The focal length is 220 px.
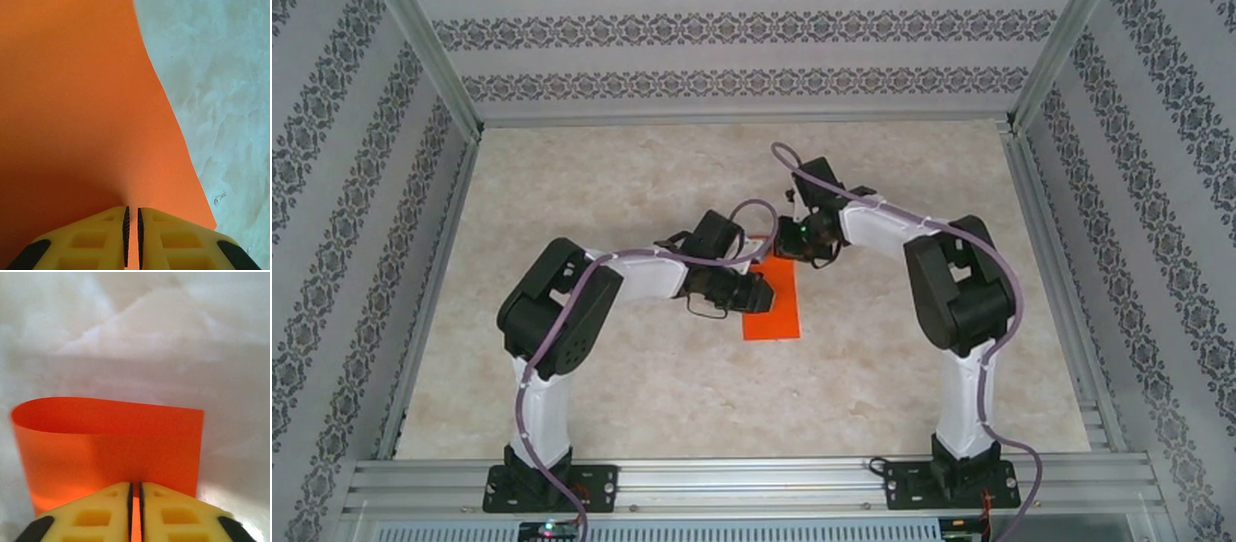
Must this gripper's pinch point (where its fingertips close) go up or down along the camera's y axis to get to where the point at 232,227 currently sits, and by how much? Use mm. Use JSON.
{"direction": "down", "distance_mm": 31}

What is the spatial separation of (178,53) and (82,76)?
55 millimetres

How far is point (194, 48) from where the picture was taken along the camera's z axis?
120 millimetres

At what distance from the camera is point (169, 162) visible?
111 mm

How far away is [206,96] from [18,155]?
10.2cm

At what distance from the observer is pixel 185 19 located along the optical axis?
0.114 meters

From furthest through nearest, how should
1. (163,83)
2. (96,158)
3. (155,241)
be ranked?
(163,83) → (96,158) → (155,241)

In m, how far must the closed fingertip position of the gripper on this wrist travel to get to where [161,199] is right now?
0.021

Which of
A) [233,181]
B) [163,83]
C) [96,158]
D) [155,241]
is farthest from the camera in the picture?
[233,181]

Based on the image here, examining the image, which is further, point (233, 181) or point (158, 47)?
point (233, 181)

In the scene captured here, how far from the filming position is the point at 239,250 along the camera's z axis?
59 millimetres

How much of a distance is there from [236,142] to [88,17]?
0.407 ft

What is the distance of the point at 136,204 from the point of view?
9.9 centimetres

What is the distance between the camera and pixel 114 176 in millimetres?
91

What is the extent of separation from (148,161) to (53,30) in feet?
0.212

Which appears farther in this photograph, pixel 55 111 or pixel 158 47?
pixel 158 47

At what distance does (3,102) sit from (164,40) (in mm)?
75

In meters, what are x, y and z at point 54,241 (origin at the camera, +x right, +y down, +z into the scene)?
(-0.023, 0.031, 0.063)

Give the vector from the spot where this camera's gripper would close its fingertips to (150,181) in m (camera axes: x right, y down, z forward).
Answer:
(0.008, -0.013, 0.011)

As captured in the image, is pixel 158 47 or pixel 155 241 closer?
pixel 155 241

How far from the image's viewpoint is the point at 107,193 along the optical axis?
89 millimetres

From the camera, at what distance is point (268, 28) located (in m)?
0.175

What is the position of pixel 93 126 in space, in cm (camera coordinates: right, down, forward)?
(-1.6, -0.3, 8.4)

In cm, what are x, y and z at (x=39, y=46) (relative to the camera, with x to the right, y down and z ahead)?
(-3.1, -2.9, 7.1)

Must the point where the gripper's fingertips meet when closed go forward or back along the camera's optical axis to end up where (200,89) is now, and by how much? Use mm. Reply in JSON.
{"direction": "forward", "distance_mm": 32}

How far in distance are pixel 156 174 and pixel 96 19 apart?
0.234 feet

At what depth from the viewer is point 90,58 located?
0.082 metres
